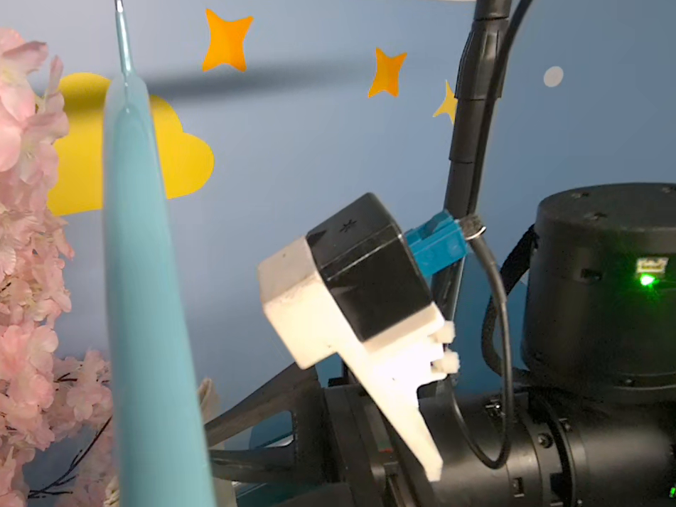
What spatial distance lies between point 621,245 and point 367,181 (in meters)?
0.60

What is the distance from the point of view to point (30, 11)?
0.41 meters

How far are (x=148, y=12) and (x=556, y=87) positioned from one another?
0.57 metres

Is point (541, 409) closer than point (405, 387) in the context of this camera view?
No

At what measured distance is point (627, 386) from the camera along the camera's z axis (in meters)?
0.19

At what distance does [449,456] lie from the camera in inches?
7.13

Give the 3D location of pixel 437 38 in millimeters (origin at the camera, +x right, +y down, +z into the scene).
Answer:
(131, -281, 779)

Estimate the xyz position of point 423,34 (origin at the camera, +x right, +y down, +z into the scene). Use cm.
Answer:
(10.8, -28.0, 75.7)

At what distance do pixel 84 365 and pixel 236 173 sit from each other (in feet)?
0.94

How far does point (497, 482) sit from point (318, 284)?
0.10 meters

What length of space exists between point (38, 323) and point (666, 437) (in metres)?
0.38

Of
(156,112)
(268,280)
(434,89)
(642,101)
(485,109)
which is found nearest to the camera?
(268,280)

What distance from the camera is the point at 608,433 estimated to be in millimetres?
195

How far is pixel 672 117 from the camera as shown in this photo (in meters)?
0.69

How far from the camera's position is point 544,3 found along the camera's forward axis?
77.5cm

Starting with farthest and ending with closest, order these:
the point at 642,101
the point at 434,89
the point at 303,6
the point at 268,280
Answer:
the point at 434,89, the point at 642,101, the point at 303,6, the point at 268,280

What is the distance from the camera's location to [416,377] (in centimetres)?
15.8

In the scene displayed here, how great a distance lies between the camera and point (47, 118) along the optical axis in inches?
7.97

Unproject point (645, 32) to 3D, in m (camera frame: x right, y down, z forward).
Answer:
(0.353, -0.238, 0.701)

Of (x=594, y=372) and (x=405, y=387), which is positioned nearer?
(x=405, y=387)

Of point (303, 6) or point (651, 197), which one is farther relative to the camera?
point (303, 6)

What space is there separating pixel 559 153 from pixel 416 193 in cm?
20.0

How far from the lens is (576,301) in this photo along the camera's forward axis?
0.633 feet
